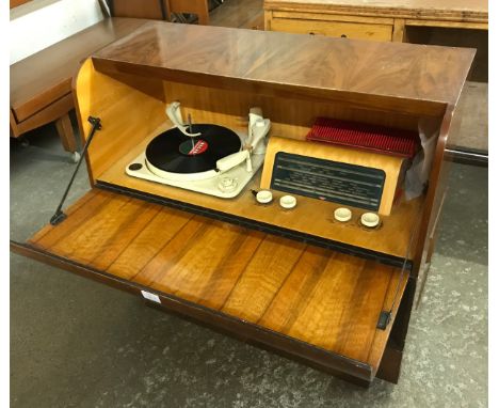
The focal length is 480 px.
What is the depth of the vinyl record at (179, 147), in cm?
126.2
